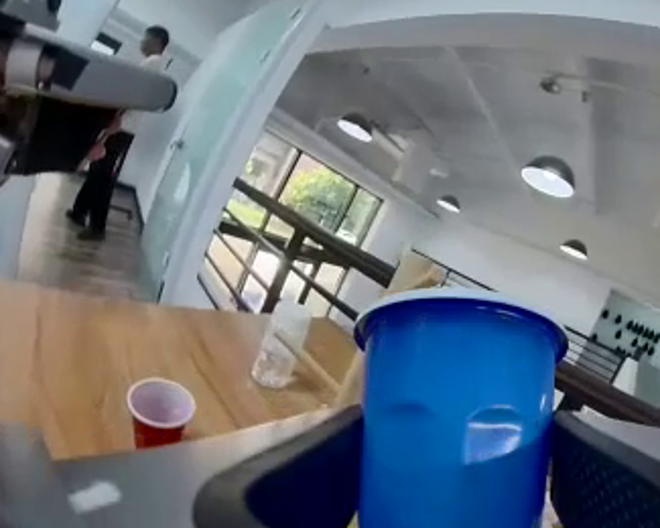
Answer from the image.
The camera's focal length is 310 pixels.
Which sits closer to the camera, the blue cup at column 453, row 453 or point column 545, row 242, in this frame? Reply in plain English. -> The blue cup at column 453, row 453 and point column 545, row 242 differ in depth, and the closer of them is the blue cup at column 453, row 453.
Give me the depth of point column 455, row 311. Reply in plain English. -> Relative to the camera, point column 455, row 311 sits at a depth of 6.7 cm.
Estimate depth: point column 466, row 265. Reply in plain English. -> From where the picture was taken, point column 466, row 265 is about 672.4 cm away.
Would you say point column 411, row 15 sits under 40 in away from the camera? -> Nope
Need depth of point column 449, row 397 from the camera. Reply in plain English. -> Seen from the camera, point column 449, row 397 lies at a depth of 6.2 cm.
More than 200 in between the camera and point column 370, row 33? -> Nope
